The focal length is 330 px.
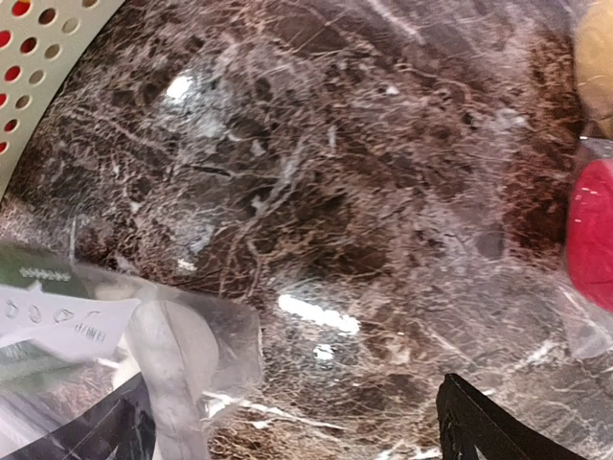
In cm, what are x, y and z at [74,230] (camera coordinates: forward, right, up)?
(14.9, -12.0, 0.0)

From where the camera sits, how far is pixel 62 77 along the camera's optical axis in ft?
0.411

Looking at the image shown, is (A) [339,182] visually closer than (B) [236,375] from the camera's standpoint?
Yes

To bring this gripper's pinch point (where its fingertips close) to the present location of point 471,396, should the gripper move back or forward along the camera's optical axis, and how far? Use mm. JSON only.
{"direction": "back", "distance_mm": 19}

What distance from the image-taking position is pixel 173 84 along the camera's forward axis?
0.128 m

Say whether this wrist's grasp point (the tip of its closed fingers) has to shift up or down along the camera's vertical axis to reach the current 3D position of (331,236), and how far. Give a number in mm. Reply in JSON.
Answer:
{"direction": "up", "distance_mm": 50}

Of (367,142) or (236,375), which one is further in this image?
(236,375)

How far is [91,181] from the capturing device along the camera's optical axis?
0.142 meters

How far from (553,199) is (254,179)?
138 mm

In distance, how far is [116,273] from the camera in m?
0.151

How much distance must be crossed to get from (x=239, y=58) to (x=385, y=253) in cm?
10.2

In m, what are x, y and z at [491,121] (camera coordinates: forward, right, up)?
(0.118, 0.083, 0.047)

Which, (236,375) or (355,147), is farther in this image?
(236,375)

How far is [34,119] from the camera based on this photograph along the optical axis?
13.0 cm

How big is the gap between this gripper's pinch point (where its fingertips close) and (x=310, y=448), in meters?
0.104

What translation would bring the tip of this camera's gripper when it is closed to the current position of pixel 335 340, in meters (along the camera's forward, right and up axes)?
(0.052, 0.017, 0.001)

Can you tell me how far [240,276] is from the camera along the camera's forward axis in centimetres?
14.4

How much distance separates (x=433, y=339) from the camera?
0.141 meters

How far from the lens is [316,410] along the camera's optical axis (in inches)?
6.17

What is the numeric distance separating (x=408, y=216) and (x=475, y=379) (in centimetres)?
9.9

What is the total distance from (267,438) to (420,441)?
0.090 m

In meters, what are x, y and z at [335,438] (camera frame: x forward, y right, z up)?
(0.160, 0.022, -0.118)

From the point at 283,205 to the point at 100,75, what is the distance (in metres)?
0.113

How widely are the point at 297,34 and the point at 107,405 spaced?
146 mm

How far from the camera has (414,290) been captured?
137 mm
